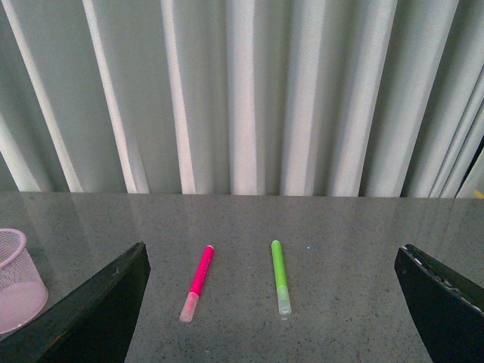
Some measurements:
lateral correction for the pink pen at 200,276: left
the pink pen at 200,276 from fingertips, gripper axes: 2.8 inches left / 10.4 inches down / 9.3 inches forward
